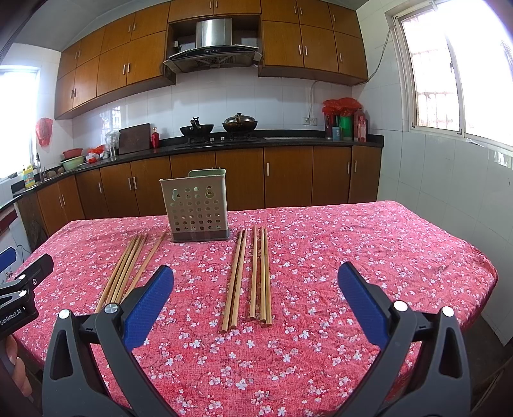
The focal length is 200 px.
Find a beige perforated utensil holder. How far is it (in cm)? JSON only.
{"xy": [195, 200], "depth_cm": 38.7}
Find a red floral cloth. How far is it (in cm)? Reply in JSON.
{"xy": [301, 365], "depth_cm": 16.3}
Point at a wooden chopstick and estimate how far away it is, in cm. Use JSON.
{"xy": [243, 246], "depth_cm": 39.1}
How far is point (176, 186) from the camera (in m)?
0.37
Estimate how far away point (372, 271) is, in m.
0.29
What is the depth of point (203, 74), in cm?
172.0
